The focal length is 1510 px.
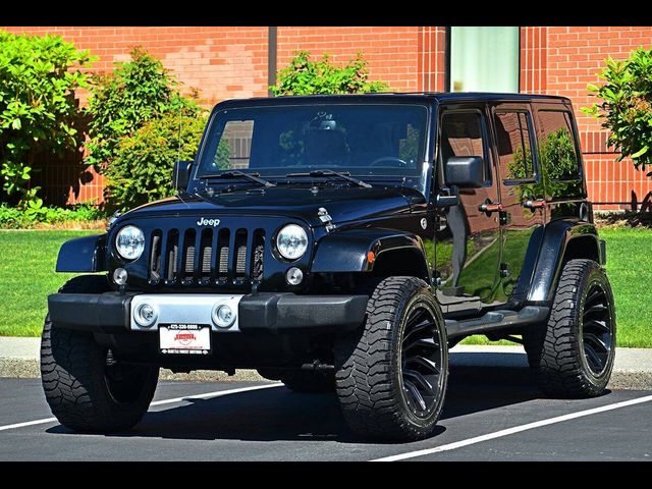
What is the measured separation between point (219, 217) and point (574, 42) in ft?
57.2

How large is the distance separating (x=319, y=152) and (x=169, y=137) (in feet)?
51.3

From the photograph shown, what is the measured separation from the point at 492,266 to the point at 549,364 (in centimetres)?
87

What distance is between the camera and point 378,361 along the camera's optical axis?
26.1 feet

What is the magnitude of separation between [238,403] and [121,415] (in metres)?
1.48

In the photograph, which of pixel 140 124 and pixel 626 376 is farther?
pixel 140 124

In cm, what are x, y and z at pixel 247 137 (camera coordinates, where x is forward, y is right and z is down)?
(993, -52, -71)

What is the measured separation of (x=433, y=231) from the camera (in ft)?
29.8

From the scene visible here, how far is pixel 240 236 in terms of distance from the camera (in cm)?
830

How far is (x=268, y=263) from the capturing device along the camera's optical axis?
8.16 m

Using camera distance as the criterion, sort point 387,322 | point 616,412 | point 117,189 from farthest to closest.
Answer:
point 117,189, point 616,412, point 387,322

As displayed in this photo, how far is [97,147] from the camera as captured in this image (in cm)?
2670

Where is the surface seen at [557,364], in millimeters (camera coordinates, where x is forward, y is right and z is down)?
(10258, 1572, 812)

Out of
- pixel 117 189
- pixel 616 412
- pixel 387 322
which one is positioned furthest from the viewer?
pixel 117 189

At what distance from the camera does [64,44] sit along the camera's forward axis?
2712cm

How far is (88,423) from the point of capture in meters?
8.80

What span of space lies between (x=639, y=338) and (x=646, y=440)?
418cm

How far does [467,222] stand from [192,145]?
15.3 m

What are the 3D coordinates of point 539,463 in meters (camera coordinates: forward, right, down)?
(7.57, 1.07, 1.09)

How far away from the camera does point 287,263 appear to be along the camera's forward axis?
812 cm

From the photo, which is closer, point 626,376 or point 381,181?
point 381,181

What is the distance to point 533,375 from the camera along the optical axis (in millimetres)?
10625

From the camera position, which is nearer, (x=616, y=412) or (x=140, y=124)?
(x=616, y=412)
